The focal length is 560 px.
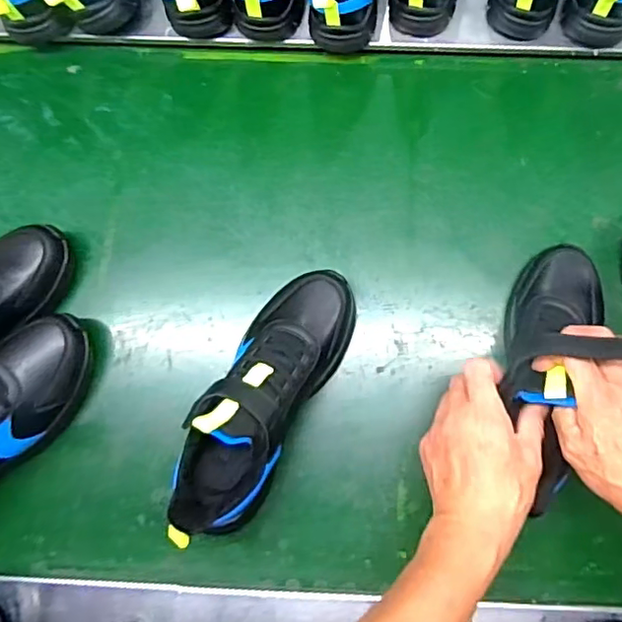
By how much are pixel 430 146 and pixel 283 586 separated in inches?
18.60

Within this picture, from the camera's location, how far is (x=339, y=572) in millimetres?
589

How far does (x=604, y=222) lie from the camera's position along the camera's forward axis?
1.930 feet

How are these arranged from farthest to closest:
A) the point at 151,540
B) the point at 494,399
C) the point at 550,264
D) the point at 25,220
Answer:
the point at 25,220, the point at 151,540, the point at 550,264, the point at 494,399

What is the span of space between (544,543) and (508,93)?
0.49 meters

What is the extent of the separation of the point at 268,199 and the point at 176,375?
8.35 inches

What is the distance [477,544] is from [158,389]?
36.4 cm

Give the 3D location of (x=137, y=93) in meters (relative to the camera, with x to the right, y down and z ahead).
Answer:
(-0.207, -0.266, 0.672)

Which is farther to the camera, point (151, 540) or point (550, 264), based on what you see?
point (151, 540)

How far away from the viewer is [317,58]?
0.66 m

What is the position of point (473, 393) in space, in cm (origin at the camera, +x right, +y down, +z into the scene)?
(13.2, 6.3, 45.5)

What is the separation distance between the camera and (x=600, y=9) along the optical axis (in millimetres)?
535

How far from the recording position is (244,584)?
0.58 meters

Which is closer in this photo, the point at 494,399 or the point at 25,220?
the point at 494,399

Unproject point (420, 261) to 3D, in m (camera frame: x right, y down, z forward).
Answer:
(0.123, -0.057, 0.614)

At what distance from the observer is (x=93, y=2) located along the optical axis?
0.61 metres

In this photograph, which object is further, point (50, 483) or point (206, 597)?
point (50, 483)

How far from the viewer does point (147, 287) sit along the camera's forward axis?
653 millimetres

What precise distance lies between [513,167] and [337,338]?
284 millimetres

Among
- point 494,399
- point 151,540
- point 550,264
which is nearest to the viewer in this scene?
point 494,399

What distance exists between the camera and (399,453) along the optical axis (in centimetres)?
59.7

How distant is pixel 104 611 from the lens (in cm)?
58.9

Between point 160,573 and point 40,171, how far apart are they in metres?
0.45
